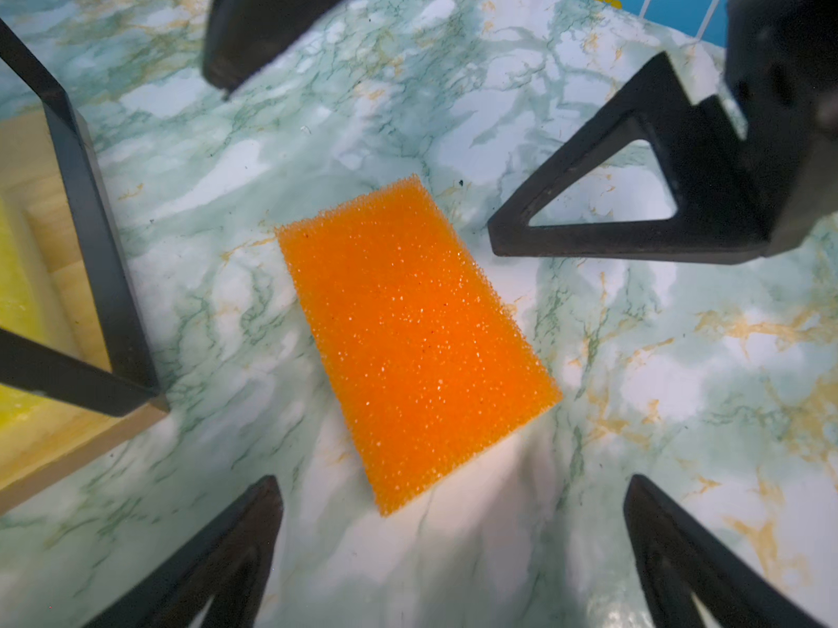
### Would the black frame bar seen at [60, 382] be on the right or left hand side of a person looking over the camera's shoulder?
left

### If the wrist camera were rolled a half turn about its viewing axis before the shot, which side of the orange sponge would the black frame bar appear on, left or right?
right

